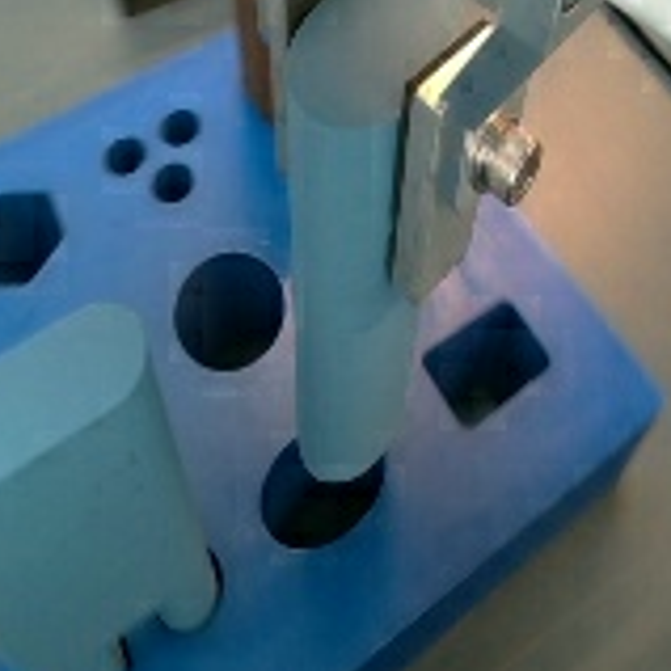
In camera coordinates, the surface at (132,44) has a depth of 16.0 in.
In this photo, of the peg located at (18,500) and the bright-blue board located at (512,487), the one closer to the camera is the peg.
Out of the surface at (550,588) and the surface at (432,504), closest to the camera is the surface at (432,504).
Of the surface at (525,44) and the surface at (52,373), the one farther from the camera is the surface at (52,373).
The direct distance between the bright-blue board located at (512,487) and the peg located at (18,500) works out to 6.2 in.
